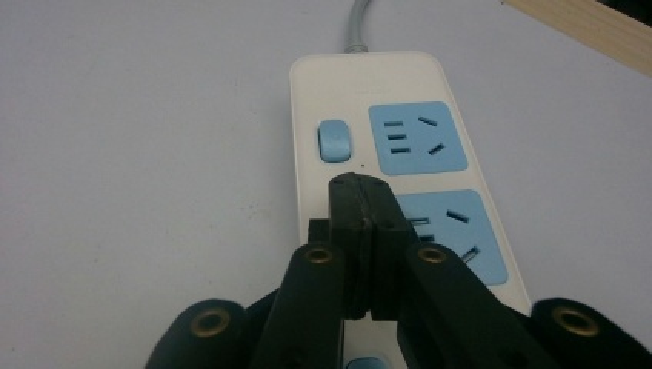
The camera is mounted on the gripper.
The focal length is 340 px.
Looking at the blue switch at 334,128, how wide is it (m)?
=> 0.01m.
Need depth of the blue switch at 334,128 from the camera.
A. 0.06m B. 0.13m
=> B
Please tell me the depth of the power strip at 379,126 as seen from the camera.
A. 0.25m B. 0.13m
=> B
